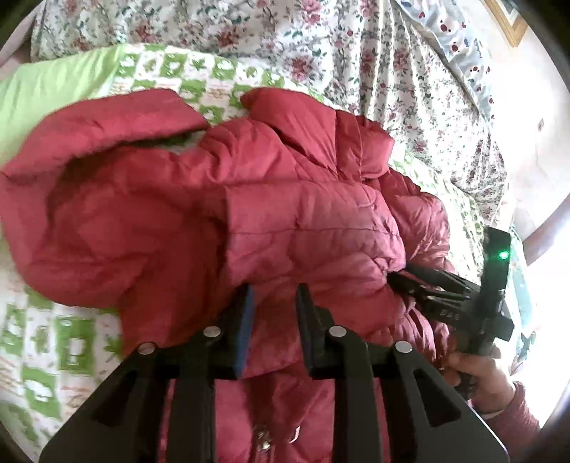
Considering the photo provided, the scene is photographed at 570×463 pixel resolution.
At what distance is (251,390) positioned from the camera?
0.123 meters

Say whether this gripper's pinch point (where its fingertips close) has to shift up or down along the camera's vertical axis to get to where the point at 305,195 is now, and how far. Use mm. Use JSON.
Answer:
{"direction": "up", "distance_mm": 62}

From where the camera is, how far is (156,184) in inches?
4.87

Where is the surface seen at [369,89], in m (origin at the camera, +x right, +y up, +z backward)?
(0.182, 0.275, -0.329)

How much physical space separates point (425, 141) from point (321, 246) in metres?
0.503

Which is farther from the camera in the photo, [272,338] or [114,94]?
[114,94]

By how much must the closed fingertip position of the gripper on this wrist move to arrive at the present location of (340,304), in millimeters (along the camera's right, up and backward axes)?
(51, -22, -29)

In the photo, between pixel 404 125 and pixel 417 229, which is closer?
pixel 417 229

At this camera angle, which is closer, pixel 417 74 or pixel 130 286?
pixel 130 286

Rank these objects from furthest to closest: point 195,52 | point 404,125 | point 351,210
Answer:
point 404,125 > point 195,52 > point 351,210

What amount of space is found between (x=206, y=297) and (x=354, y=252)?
0.114 meters

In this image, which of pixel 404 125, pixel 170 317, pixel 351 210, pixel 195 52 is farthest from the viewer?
pixel 404 125

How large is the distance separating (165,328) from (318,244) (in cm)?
11.7

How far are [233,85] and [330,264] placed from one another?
29.6 centimetres

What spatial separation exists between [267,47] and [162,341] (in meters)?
0.381

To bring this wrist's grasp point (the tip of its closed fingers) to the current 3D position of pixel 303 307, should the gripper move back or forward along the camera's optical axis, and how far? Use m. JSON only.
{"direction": "back", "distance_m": 0.033}

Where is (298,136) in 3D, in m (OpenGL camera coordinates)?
(0.028, 0.115, -0.245)

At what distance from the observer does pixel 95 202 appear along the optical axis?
108mm

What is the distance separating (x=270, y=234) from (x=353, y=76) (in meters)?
0.354

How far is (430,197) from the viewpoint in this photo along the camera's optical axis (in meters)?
0.285

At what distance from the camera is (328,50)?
0.260 meters

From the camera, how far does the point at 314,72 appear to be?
0.298m

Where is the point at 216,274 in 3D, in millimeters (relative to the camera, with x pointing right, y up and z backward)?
(-35, -25, -127)

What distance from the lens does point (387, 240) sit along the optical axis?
0.179 m

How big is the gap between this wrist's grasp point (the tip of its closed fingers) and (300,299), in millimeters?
30

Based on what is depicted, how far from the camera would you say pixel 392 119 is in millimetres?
389

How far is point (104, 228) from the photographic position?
106 mm
